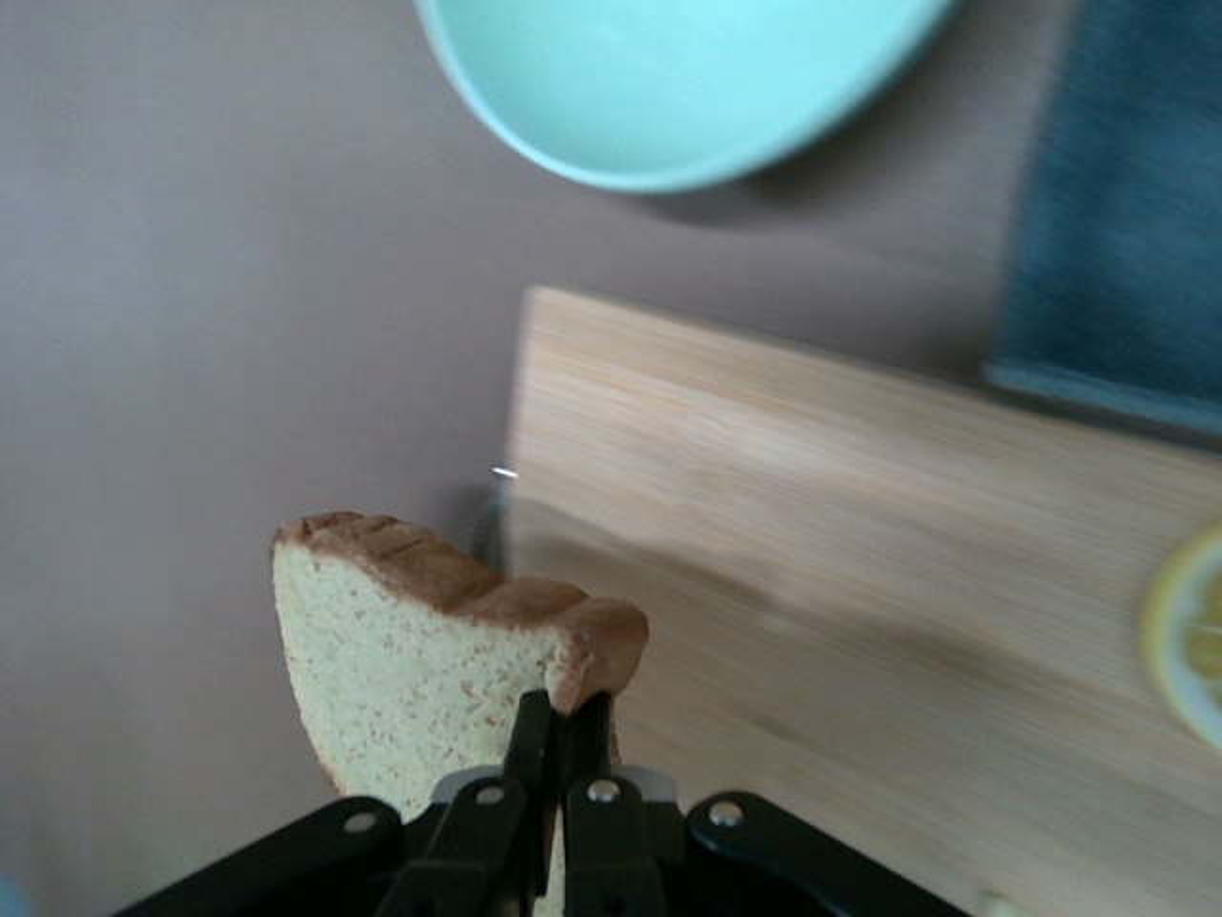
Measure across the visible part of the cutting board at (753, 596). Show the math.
Actual size ≈ 18.5 cm
Opposite edges: (507, 535), (1157, 698)
Apparent size = √((1157 − 507)² + (698 − 535)²) = 670 px
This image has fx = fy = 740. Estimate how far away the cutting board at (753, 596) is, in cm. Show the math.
Distance = focal length × actual size ÷ apparent size = 740 × 18.5 ÷ 670 = 20.4 cm
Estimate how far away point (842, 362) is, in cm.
18.5
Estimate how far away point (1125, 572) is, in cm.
15.9
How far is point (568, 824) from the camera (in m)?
0.11
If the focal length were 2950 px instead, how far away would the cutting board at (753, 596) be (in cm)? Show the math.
Distance = focal length × actual size ÷ apparent size = 2950 × 18.5 ÷ 670 = 81.5 cm
